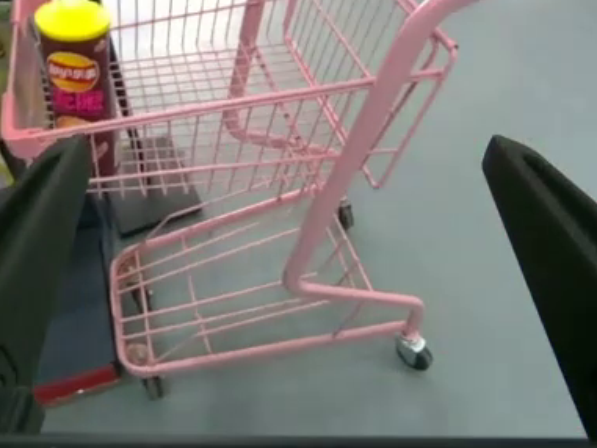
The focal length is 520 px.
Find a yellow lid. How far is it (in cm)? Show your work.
Pixel: (71, 19)
Endpoints: (35, 20), (108, 20)
Apparent size = 108 - 35 = 73 px
Real size ≈ 6.8 cm
Distance from the camera = focal length · real size / apparent size = 520 · 6.8 / 73 = 48.4 cm
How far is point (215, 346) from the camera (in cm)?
107.0
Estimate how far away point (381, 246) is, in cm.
125.1
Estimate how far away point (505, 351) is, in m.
1.076
